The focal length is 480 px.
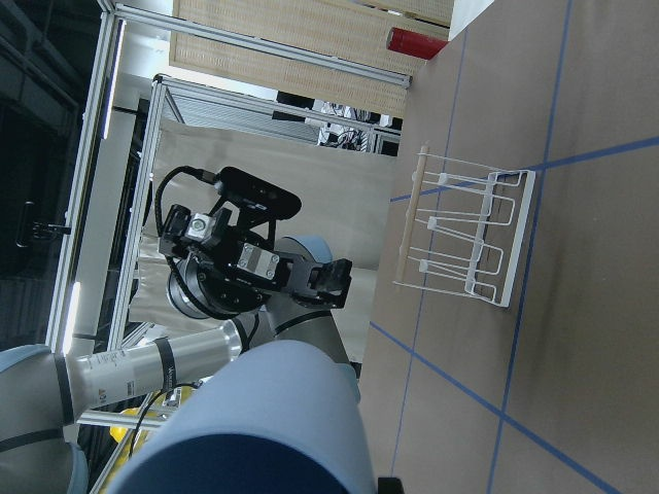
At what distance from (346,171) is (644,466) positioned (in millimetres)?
1703

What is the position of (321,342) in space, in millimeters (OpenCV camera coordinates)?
(-10, 120, 588)

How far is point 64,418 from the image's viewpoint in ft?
1.81

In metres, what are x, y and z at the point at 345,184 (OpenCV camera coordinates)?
(0.069, -0.265, 2.079)

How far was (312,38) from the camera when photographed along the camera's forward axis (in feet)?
6.07

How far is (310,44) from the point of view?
1852mm

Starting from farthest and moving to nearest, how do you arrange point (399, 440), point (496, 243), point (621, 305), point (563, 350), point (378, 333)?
1. point (378, 333)
2. point (399, 440)
3. point (496, 243)
4. point (563, 350)
5. point (621, 305)

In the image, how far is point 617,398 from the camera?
0.54 m

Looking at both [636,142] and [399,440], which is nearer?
[636,142]

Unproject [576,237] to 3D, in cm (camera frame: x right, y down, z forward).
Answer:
(33.7, -1.1, 65.0)

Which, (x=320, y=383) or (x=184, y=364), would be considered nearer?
(x=320, y=383)

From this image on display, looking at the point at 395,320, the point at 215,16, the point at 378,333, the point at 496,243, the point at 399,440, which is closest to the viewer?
the point at 496,243

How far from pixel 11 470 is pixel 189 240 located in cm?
33.3

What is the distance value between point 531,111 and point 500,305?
0.33 m

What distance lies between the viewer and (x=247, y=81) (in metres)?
1.93

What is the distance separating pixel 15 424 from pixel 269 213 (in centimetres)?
35.9

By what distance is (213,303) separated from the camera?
1.718ft

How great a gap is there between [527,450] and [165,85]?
1.88 m

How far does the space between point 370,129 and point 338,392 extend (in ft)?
6.73

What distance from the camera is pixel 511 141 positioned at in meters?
0.86

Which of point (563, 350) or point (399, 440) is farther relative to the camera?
point (399, 440)

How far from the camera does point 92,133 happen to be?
1339mm

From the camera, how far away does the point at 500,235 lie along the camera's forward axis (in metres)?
0.84
